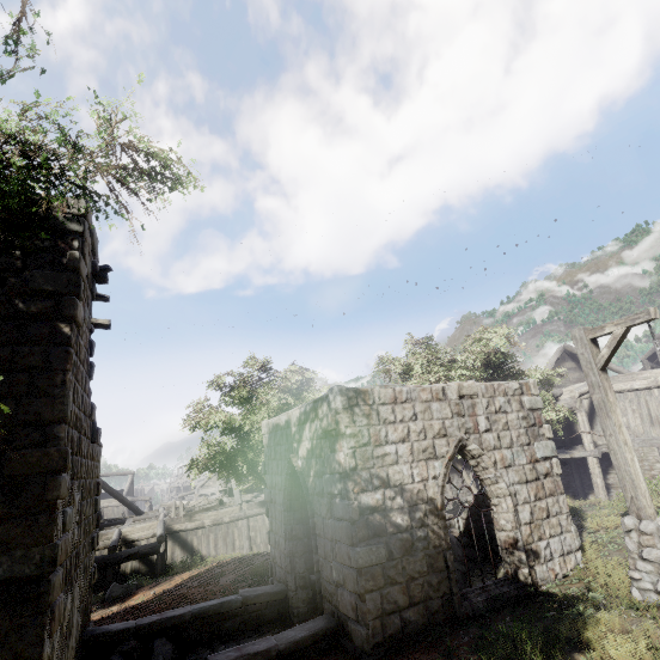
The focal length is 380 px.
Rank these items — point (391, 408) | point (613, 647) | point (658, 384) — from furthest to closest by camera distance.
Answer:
1. point (658, 384)
2. point (391, 408)
3. point (613, 647)

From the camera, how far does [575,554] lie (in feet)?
29.9

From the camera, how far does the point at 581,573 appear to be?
8416 millimetres

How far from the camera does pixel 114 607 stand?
1397 centimetres

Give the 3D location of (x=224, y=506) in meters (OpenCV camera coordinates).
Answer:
(-6.77, 11.39, 24.32)

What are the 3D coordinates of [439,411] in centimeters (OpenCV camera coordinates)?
(252, 192, 884)

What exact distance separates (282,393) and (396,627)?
34.4ft

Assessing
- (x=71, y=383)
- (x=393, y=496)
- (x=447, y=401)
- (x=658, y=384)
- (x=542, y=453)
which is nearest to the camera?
(x=71, y=383)

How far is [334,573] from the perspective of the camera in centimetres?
771

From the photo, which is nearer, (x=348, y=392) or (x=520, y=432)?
(x=348, y=392)

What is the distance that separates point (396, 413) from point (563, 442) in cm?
1702

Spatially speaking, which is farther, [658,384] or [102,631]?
[658,384]

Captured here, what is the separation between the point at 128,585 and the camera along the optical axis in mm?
15935

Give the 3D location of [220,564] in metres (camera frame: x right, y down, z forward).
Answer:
(-4.76, 10.30, 16.53)

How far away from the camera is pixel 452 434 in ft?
28.8

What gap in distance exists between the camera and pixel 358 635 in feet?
22.2

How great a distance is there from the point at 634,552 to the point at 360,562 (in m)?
4.79

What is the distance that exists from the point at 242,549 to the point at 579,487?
19.1 m

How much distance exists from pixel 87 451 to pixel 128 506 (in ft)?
75.4

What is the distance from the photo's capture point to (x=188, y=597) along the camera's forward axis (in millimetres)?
12816

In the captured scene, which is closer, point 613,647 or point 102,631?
point 613,647

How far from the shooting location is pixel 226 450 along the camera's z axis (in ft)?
50.6

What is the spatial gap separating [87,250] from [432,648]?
9324 millimetres
